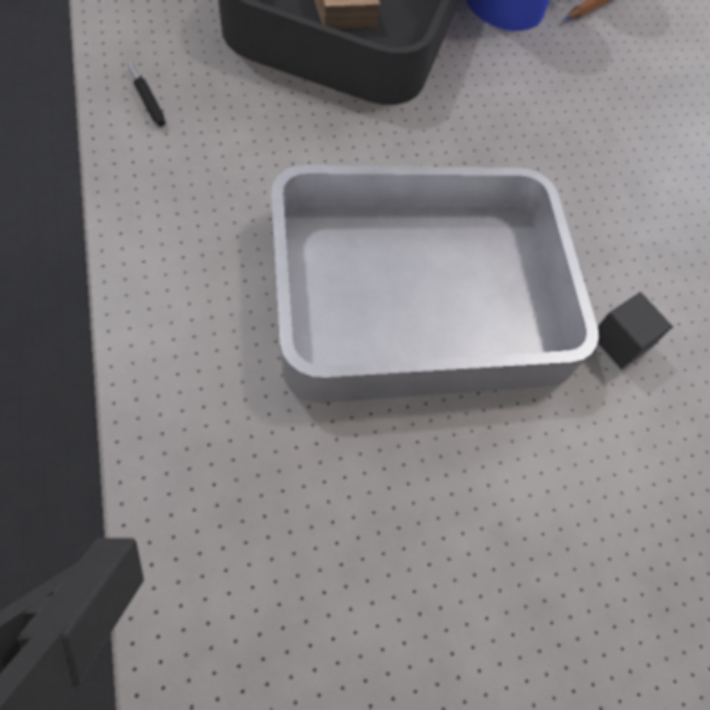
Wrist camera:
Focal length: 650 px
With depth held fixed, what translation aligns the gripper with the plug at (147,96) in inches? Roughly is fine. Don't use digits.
Seven inches to the left and three inches up

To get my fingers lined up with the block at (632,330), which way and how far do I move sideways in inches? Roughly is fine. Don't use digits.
Five inches to the right

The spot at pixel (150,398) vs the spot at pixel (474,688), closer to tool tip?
The spot at pixel (474,688)

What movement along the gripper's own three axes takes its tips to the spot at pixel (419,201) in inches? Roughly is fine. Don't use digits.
Zero inches to the left, one inch up and fourteen inches forward

